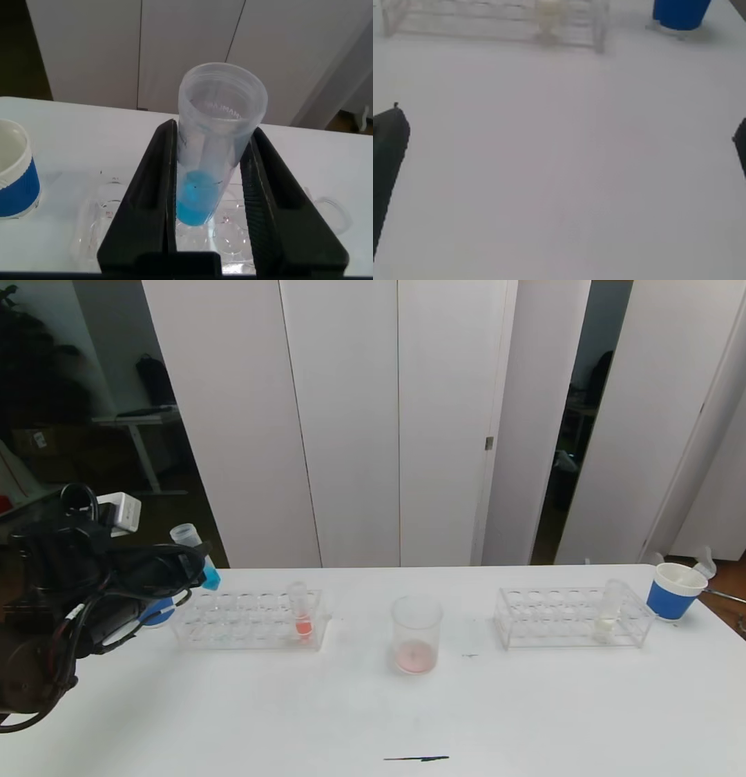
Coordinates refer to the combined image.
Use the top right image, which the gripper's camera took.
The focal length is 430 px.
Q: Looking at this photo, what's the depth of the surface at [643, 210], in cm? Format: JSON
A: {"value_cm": 30.6}
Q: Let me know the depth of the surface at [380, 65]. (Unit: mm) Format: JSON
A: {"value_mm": 413}
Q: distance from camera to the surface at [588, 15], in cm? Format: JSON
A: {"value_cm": 50.7}
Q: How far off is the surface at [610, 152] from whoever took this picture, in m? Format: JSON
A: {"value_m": 0.350}
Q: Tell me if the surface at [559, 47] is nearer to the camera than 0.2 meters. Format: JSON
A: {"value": false}
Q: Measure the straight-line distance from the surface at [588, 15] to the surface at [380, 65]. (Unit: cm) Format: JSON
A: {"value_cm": 24.0}
